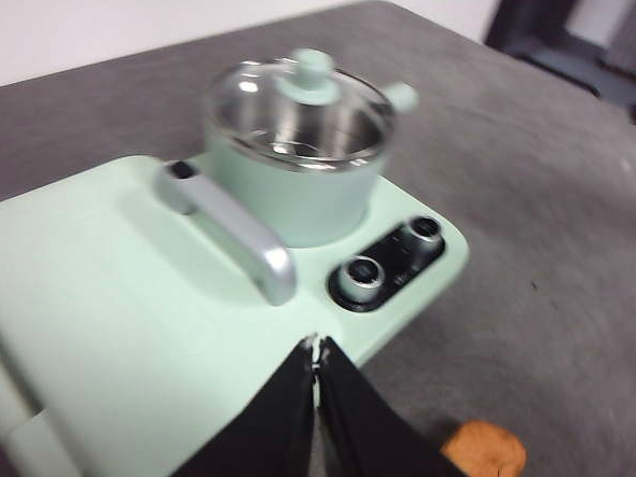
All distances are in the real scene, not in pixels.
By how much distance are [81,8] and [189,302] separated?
20.19 inches

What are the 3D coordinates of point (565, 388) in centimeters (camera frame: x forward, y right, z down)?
(41.8, 20.9, 12.7)

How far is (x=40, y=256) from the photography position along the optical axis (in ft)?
1.078

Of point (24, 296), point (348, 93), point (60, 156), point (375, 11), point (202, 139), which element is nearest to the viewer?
point (24, 296)

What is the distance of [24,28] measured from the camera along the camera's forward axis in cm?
59.7

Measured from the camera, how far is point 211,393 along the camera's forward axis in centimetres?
27.7

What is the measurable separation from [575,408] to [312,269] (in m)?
0.244

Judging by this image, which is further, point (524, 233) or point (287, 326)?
point (524, 233)

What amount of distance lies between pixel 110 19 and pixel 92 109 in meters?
0.155

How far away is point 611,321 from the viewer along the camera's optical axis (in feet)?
1.575

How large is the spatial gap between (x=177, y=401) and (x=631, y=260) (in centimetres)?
51.4

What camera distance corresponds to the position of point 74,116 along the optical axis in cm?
58.8

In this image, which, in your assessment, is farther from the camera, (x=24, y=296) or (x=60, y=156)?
(x=60, y=156)

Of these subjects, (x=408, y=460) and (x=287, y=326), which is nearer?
(x=408, y=460)

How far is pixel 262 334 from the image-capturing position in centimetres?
30.8

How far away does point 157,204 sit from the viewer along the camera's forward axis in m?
0.379

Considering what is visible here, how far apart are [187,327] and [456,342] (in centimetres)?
24.5

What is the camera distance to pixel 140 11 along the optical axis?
0.694m

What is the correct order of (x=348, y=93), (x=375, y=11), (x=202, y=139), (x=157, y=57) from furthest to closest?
(x=375, y=11)
(x=157, y=57)
(x=202, y=139)
(x=348, y=93)

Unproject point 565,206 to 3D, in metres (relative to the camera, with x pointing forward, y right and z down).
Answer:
(0.605, 0.304, -0.040)

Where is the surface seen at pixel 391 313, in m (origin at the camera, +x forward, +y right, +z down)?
(0.374, 0.056, 0.058)

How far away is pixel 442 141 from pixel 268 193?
379 mm

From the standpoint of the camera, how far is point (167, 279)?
32.8cm
